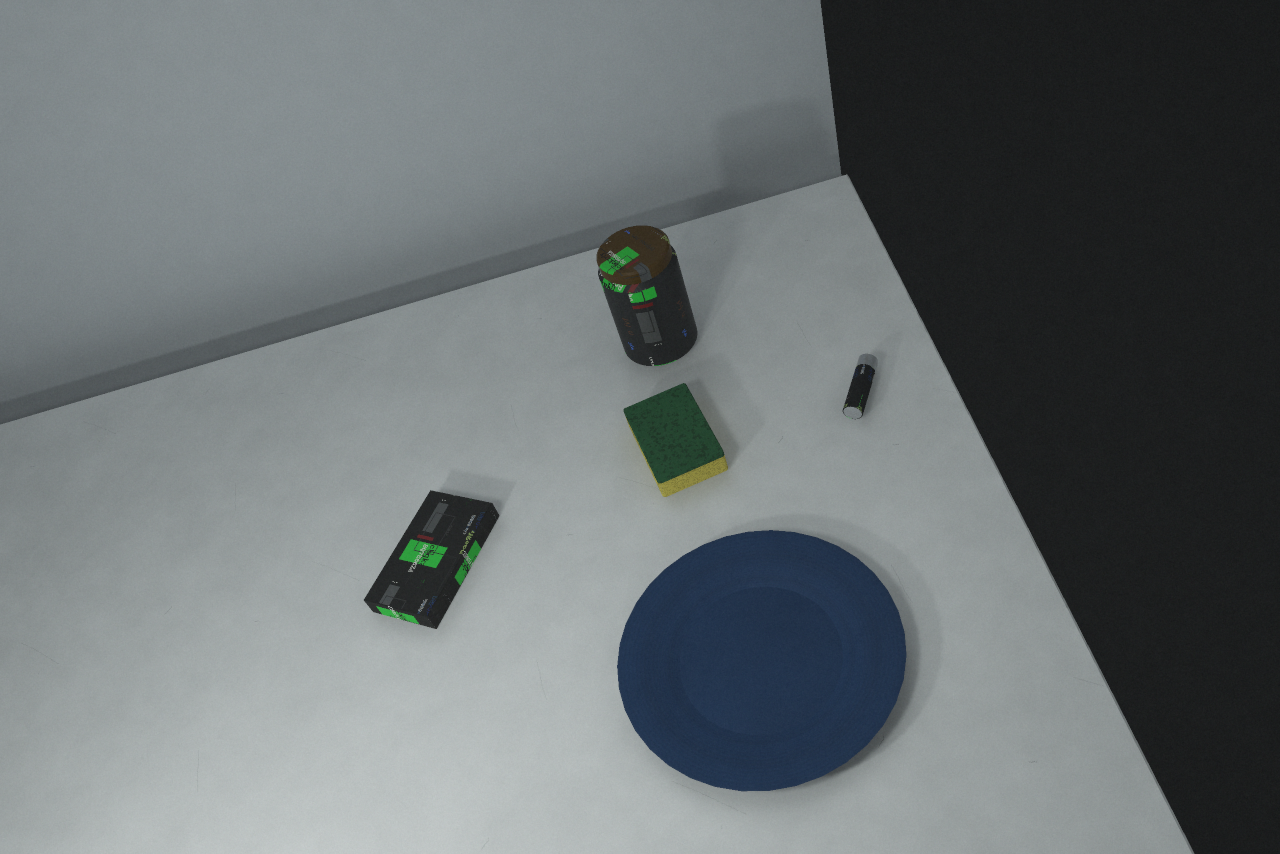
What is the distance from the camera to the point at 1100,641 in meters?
1.545

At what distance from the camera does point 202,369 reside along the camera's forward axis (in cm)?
124.2

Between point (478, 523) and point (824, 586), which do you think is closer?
point (824, 586)

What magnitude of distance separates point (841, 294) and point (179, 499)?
0.708 metres

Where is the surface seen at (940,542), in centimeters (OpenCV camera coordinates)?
(24.1, 9.3, 86.1)

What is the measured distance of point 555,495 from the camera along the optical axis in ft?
3.247

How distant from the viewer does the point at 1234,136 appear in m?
2.161

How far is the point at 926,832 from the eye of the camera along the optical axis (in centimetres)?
71.9

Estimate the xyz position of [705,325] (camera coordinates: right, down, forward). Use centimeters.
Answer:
(6.7, -10.3, 109.0)

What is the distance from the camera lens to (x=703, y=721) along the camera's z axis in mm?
803

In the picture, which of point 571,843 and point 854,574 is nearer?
point 571,843

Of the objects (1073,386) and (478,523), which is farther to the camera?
(1073,386)

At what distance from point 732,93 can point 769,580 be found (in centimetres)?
59.1

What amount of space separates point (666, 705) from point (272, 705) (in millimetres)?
348

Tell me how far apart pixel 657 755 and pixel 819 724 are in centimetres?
12.0

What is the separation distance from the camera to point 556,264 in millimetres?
1212

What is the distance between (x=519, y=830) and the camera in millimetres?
788
